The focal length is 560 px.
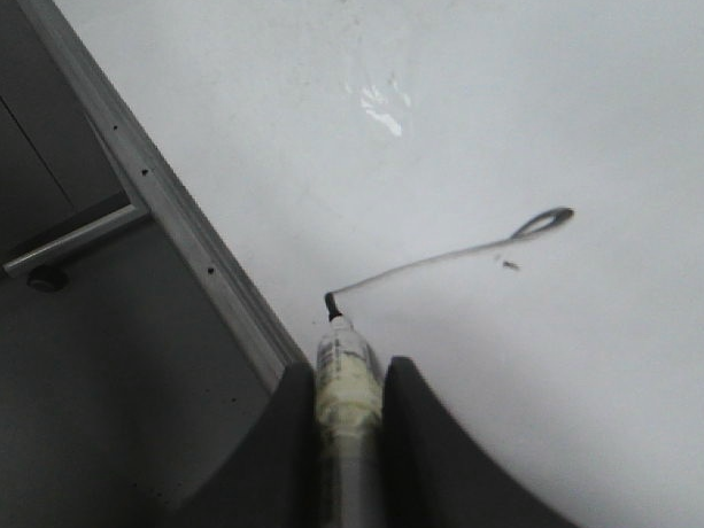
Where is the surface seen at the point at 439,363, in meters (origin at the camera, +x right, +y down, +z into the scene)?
(0.025, 0.029, 0.165)

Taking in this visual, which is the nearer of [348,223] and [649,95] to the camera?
[649,95]

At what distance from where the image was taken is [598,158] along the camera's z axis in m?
0.141

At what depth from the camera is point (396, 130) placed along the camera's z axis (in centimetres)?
17.2

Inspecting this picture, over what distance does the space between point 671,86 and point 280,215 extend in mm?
121

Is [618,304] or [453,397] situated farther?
[453,397]

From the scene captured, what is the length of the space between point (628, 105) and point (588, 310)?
0.168 feet

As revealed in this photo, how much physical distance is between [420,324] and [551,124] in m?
0.066

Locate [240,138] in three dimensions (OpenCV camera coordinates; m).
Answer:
(-0.041, -0.047, 0.208)

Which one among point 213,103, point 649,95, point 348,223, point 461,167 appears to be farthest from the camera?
point 213,103

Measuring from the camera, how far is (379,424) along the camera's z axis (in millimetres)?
100

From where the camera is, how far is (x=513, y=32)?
0.153 metres

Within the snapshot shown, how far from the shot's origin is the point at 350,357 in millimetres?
169

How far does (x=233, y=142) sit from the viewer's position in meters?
0.210

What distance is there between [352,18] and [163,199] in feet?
0.334

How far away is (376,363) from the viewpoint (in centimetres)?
17.6

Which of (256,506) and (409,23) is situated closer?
(256,506)

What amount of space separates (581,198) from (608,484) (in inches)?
2.81

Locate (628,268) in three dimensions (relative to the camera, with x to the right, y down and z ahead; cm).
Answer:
(6.7, 0.1, 13.8)

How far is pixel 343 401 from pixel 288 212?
4.05 inches

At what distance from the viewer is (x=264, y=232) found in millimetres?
201

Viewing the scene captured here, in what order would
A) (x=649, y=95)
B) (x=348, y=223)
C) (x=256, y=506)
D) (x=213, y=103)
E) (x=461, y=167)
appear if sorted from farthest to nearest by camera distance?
(x=213, y=103), (x=348, y=223), (x=461, y=167), (x=649, y=95), (x=256, y=506)

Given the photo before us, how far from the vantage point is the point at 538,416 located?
0.149 meters
